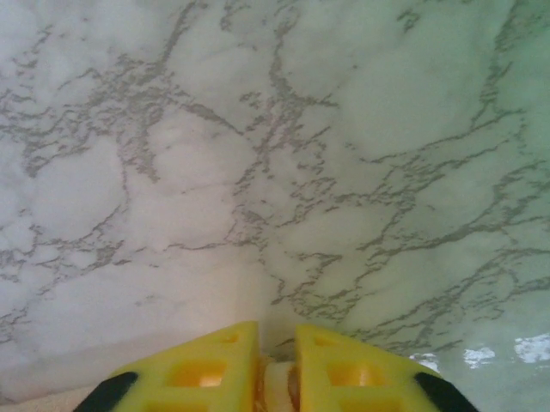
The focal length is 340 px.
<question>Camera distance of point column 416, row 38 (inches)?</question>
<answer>It's 2.7 in away.</answer>
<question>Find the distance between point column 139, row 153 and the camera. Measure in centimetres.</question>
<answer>Approximately 9.1 cm.</answer>
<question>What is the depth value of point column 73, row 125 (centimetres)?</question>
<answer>Somewhere near 9.4 cm.</answer>
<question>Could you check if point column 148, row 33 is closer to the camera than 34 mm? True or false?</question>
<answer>False</answer>
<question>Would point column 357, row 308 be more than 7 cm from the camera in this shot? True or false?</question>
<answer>True</answer>
